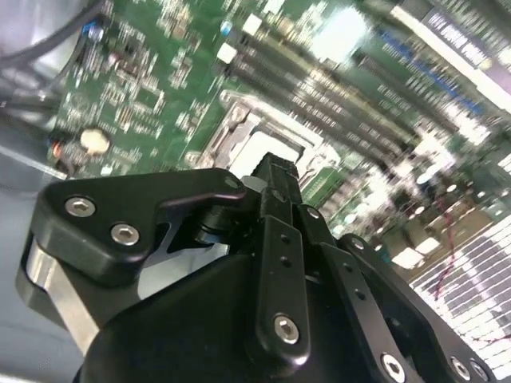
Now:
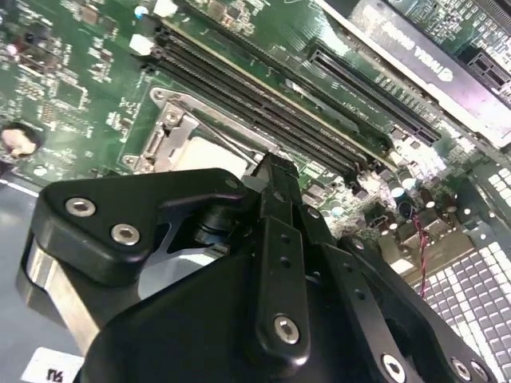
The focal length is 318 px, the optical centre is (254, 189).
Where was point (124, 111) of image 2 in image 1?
[193, 112]
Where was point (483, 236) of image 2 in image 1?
[499, 212]
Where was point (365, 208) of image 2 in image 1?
[393, 196]
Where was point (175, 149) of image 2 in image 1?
[236, 144]
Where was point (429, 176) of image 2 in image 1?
[448, 164]
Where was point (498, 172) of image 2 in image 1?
[508, 156]
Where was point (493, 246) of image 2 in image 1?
[508, 218]
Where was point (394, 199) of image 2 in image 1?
[420, 185]
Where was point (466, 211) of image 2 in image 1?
[480, 194]
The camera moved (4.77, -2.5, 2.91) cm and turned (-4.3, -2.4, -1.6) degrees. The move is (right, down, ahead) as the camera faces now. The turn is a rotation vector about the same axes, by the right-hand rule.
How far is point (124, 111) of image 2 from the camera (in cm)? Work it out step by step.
In image 1: (193, 112)
Lens distortion: small
Corrected for the turn = (193, 112) rotated by (4.3, 2.4, 1.6) degrees = (208, 85)
Disparity in x = 208 − 124 = 84 px
Pixels from centre = 208 − 254 = -46 px
Depth = (focal length × move right − pixels from centre × move ahead) / disparity = (318 × 4.77 − (-46) × 2.91) / 84 = (1516.86 − (-133.86)) / 84 = 1650.72 / 84 = 19.7 cm
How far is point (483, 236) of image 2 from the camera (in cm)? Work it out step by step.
In image 1: (499, 212)
Lens distortion: small
Corrected for the turn = (499, 212) rotated by (4.3, 2.4, 1.6) degrees = (520, 196)
Disparity in y = 196 − 236 = -40 px
Pixels from centre = 196 − 189 = 7 px
Depth = (focal length × move down − pixels from centre × move ahead) / disparity = (318 × (-2.5) − 7 × 2.91) / (-40) = (-795 − 20.37) / (-40) = -815.37 / (-40) = 20.4 cm
